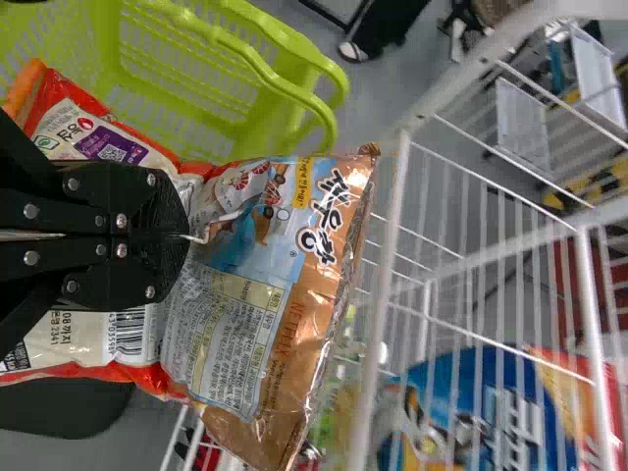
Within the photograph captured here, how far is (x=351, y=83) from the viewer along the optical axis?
176.4 cm

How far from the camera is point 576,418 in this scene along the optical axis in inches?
13.89

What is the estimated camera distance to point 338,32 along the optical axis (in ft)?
5.96

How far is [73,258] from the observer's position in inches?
4.19

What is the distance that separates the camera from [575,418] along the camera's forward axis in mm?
353

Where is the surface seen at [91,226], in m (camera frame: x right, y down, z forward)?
(-0.066, -0.002, 0.112)

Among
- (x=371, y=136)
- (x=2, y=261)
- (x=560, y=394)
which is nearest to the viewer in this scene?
(x=2, y=261)

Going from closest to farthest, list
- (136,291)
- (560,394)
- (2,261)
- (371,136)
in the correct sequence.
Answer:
(2,261) < (136,291) < (560,394) < (371,136)

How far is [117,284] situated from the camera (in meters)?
0.13

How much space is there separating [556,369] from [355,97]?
5.177ft

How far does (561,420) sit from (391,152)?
0.30m

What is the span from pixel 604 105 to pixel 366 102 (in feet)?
3.33

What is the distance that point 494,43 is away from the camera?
0.28 meters

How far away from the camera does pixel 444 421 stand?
0.40m

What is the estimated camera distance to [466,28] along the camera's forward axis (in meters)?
2.34

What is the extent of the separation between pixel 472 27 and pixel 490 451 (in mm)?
2598

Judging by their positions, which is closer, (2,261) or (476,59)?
(2,261)

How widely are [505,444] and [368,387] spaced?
0.649ft

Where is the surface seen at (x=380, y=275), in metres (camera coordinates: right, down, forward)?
(0.049, 0.033, 0.304)

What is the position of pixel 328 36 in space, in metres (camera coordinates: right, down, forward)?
(0.046, -0.910, 1.778)

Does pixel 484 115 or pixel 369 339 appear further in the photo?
pixel 484 115

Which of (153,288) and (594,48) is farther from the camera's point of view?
(594,48)

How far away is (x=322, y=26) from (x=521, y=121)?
119.9 centimetres
